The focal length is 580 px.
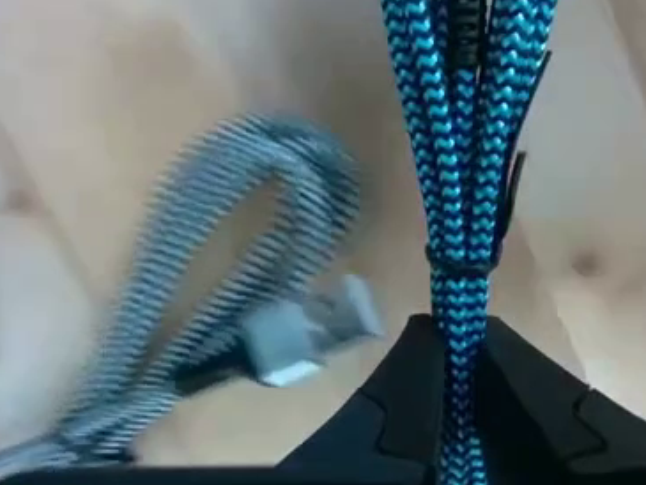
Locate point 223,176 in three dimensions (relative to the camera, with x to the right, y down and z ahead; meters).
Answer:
(-0.019, -0.013, 0.121)

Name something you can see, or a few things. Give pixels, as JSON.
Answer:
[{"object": "black tie", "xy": [461, 262]}]

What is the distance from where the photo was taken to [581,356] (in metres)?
0.126

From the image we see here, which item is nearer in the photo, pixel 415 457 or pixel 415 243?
pixel 415 457

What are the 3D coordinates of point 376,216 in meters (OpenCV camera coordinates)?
(0.012, -0.006, 0.125)

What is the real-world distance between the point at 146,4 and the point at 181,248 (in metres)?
0.049

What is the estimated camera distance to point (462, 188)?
8.6 centimetres

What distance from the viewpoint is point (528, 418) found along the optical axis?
0.066 metres

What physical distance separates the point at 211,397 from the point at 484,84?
0.328 ft

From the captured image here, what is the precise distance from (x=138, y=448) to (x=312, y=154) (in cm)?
8.7

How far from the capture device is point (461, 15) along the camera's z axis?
0.085m

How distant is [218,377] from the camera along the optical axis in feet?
0.418

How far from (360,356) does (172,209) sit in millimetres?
52

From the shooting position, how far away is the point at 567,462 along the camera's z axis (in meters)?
0.055

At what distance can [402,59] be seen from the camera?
8.6 centimetres

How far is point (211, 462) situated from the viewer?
5.91 inches

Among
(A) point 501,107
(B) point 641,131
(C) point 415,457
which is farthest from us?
(B) point 641,131

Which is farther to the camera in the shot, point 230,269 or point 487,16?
point 230,269
